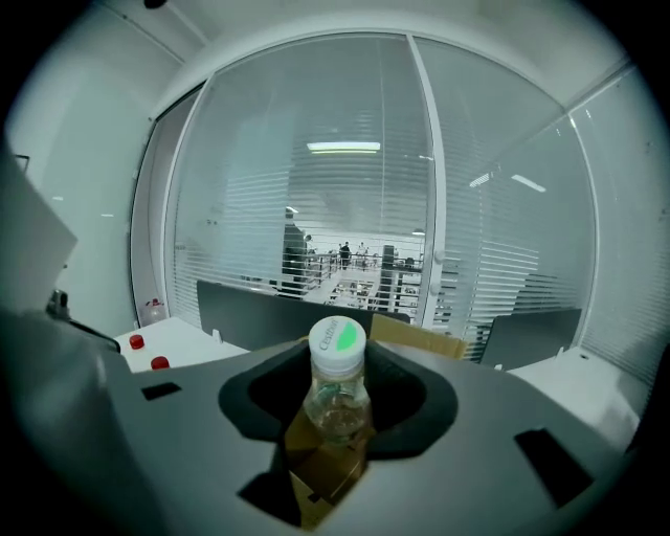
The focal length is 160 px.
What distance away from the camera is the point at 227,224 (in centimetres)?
58.0

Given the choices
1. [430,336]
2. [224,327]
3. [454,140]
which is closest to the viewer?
[430,336]

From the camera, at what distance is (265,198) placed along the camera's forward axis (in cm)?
54.5

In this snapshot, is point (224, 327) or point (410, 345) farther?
point (224, 327)

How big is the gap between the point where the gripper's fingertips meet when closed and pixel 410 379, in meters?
0.065

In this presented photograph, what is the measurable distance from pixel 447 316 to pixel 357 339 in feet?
1.610

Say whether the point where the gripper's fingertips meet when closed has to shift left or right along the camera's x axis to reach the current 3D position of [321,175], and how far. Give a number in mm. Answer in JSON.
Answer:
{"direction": "left", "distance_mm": 42}

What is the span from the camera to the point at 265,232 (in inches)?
21.99

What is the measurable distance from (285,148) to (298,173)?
130 millimetres

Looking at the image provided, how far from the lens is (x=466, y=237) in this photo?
1.351ft

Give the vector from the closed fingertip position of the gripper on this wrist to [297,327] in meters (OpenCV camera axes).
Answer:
(-0.116, 0.153, 0.368)

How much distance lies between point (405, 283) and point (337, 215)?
1.025 feet

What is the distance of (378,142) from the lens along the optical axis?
0.443 meters

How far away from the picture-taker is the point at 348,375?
0.311 feet

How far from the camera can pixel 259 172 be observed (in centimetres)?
53.5

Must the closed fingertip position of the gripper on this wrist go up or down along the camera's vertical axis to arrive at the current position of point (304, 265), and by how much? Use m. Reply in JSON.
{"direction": "up", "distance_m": 0.043}

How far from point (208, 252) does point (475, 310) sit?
42.77 inches

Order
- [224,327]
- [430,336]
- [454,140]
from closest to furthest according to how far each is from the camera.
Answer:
[430,336]
[454,140]
[224,327]

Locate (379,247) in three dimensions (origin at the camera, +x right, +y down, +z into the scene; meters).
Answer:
(0.136, -0.047, 0.488)

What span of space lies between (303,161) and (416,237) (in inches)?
18.29

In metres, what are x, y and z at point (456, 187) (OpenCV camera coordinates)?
(0.383, -0.237, 0.403)

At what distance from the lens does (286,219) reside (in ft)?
1.769

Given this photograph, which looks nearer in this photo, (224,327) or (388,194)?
(388,194)

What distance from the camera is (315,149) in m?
0.487

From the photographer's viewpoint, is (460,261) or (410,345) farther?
(460,261)

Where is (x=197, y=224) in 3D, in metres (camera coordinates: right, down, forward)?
(-0.669, -0.182, 0.605)

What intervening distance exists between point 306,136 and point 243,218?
1.299ft
